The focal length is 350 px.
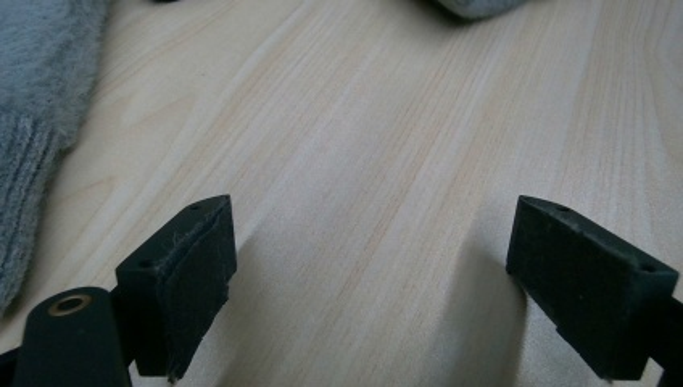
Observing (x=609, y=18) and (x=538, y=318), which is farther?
(x=609, y=18)

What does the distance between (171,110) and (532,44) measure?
0.15 meters

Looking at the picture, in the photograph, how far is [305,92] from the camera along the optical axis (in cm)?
13.5

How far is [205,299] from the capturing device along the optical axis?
7.4cm

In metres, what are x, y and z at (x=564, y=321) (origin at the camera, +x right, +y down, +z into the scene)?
(0.047, 0.027, 0.074)

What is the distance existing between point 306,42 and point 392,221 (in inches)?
3.48

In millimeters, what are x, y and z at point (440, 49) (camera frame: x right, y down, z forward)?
(42, -61, 147)

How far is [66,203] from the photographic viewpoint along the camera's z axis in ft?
0.37

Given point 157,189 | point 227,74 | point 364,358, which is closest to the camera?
point 364,358

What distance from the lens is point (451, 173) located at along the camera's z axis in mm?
119

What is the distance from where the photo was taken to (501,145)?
124 mm

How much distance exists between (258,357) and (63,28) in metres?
0.13

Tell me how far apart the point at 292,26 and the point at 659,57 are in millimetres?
156

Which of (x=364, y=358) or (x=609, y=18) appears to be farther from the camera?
(x=609, y=18)

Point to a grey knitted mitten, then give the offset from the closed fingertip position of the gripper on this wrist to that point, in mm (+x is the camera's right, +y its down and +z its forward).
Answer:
(36, 128), offset (-103, -27, -8)

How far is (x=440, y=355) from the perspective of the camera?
9.3cm

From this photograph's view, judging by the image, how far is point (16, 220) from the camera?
9.6 cm

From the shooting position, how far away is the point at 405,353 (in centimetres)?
9.3
